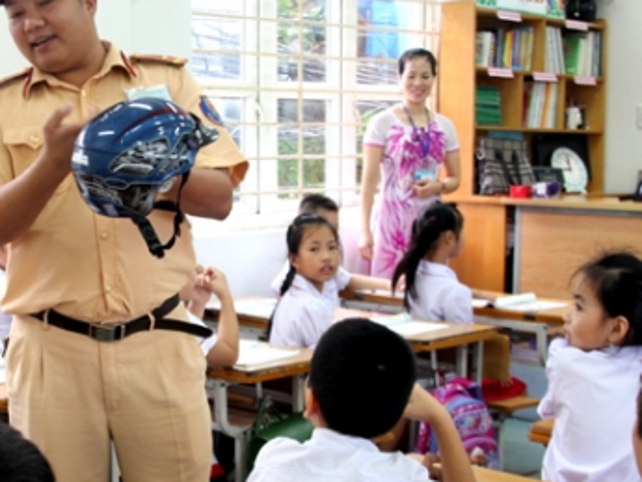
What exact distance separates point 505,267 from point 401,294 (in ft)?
6.46

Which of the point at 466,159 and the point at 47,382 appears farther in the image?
the point at 466,159

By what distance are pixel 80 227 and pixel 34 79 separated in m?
0.30

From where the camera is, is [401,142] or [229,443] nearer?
[229,443]

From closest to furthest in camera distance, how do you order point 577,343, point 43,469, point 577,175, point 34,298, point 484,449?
1. point 43,469
2. point 34,298
3. point 577,343
4. point 484,449
5. point 577,175

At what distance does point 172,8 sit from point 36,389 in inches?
151

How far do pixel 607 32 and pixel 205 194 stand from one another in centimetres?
660

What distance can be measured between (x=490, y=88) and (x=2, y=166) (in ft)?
18.6

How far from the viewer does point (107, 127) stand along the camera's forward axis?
1.86m

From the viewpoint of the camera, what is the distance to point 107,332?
224cm

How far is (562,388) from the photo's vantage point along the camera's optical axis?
2954 mm

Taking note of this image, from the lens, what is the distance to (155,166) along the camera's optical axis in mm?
1883

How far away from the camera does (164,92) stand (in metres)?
2.12

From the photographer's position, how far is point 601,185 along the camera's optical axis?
8.39 metres

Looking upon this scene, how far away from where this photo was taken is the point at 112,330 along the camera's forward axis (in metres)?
2.24

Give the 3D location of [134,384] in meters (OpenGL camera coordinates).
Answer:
(-0.35, -0.27, -2.26)

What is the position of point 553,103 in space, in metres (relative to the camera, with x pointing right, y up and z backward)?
(1.47, 0.87, -7.92)

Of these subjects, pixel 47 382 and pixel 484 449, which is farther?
pixel 484 449

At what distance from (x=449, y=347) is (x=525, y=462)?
2.47 ft

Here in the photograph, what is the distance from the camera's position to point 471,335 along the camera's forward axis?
4.50 meters

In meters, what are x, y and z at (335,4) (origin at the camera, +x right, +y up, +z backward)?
(0.08, 1.39, -7.21)

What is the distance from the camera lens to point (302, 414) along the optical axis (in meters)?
3.85

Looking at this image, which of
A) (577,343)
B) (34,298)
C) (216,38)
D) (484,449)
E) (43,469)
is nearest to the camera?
(43,469)
